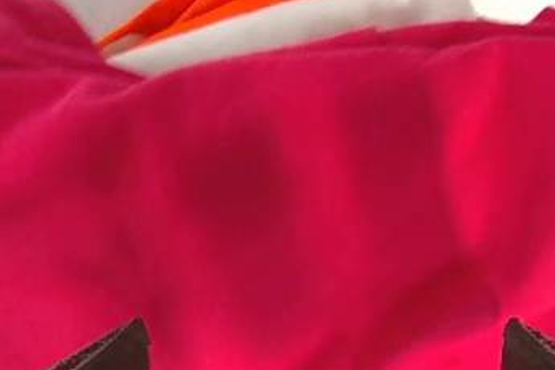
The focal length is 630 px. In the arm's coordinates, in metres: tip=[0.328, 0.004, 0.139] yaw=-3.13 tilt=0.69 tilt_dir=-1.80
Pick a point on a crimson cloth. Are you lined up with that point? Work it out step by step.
Crimson cloth: pixel (325, 219)
Going straight down, the gripper lands at: (312, 319)
Gap right in the image ≈ 0.004 m
Gap up in the image ≈ 0.027 m
Image right, in the arm's axes = (cos(yaw), sin(yaw)) = (cos(-3.13), sin(-3.13)) = (-1.000, -0.012)
Image up, in the arm's axes = (-sin(yaw), cos(yaw)) = (0.012, -1.000)
Move = gap right × image right + gap up × image up = 0.004 × (-1.000, -0.012) + 0.027 × (0.012, -1.000) = (-0.004, -0.027) m
Target = tip + move = (0.328, 0.004) + (-0.004, -0.027) = (0.324, -0.023) m
Distance to move = √((-0.004)² + (-0.027)²) = 0.027 m
Lined up (within 0.02 m)? 0.027 ≥ 0.02, so no
